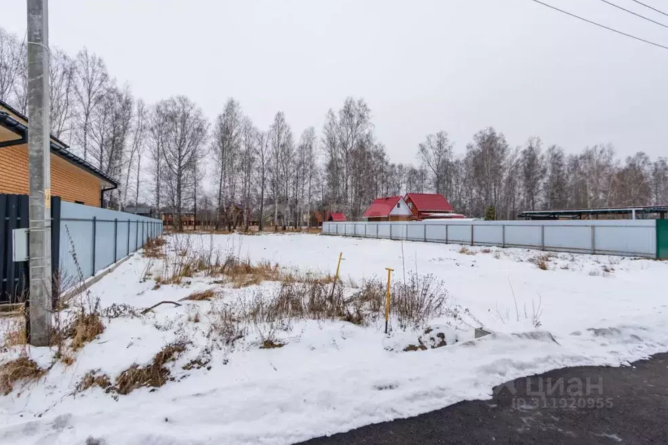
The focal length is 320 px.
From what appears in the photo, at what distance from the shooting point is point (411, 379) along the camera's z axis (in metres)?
3.29

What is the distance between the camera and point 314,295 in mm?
5732

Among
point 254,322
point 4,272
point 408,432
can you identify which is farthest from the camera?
point 4,272

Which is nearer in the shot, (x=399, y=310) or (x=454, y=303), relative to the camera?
(x=399, y=310)

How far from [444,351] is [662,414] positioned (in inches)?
74.6

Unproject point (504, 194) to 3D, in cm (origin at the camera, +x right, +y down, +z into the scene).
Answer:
(2610, -425, 4932)

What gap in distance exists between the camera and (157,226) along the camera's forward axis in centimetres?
2632

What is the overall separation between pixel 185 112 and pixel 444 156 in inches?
1532

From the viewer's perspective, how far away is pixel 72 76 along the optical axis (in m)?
26.8

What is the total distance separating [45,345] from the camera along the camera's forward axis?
11.6 feet

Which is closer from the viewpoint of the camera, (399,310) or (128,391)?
(128,391)

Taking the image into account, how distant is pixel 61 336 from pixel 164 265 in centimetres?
609

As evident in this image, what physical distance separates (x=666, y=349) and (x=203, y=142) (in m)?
40.3

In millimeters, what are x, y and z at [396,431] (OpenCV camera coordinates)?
(509, 1698, 2621)

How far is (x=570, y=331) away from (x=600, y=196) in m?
52.2

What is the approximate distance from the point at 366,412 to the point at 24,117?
51.0 feet

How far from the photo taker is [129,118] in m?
31.8

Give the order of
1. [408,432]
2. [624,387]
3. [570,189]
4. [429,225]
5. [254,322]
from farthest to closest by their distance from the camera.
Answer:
[570,189]
[429,225]
[254,322]
[624,387]
[408,432]

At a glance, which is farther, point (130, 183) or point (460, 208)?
point (460, 208)

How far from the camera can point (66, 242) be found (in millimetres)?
6400

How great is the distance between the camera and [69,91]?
26.6 meters

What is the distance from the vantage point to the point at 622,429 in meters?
2.64

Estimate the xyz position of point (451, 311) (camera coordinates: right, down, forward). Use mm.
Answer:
(2139, 1617, 5866)
